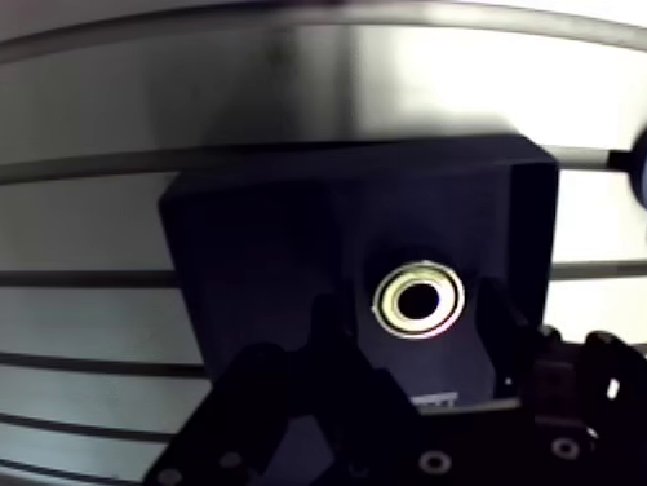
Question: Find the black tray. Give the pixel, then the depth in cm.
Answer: [265, 246], 17.8 centimeters

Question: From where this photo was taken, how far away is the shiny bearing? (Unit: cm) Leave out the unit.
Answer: 17.8

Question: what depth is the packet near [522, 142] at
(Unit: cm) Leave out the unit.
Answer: Not in the image.

